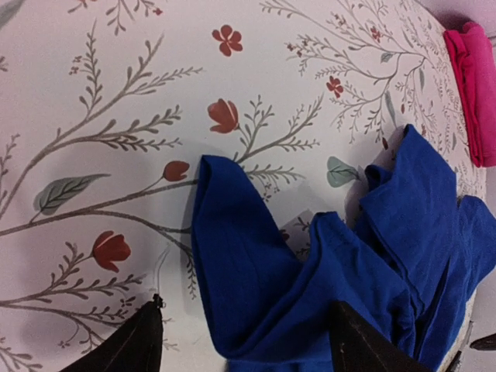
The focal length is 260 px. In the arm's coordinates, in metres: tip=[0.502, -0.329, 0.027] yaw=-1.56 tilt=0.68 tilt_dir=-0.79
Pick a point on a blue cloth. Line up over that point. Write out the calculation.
Blue cloth: at (417, 252)
Spot straight below the gripper: (246, 316)
Offset right in the picture ≈ 0.125 m
Offset up in the picture ≈ 0.005 m
Picture right, in the arm's axes = (cos(yaw), sin(yaw)) = (cos(-1.56), sin(-1.56)) = (0.011, -1.000)
Picture up, in the arm's axes = (-sin(yaw), cos(yaw)) = (1.000, 0.011)
Move = offset right * picture right + offset up * picture up = 0.125 * (0.011, -1.000) + 0.005 * (1.000, 0.011) = (0.006, -0.125) m
Target = tip + move = (0.502, -0.329) + (0.006, -0.125) = (0.508, -0.454) m
Length of the move = sqrt(0.006^2 + (-0.125)^2) = 0.125 m
Lined up before the move (within 0.02 m)? 0.125 >= 0.02, so no
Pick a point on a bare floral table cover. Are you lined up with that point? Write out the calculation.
Bare floral table cover: at (121, 89)
Spot straight below the gripper: (246, 316)
Offset right in the picture ≈ -0.043 m
Offset up in the picture ≈ 0.088 m
Picture right, in the arm's axes = (cos(yaw), sin(yaw)) = (cos(-1.56), sin(-1.56)) = (0.011, -1.000)
Picture up, in the arm's axes = (-sin(yaw), cos(yaw)) = (1.000, 0.011)
Move = offset right * picture right + offset up * picture up = -0.043 * (0.011, -1.000) + 0.088 * (1.000, 0.011) = (0.088, 0.044) m
Target = tip + move = (0.502, -0.329) + (0.088, 0.044) = (0.590, -0.285) m
Length of the move = sqrt(0.088^2 + 0.044^2) = 0.098 m
Lined up (within 0.02 m)? 0.098 >= 0.02, so no
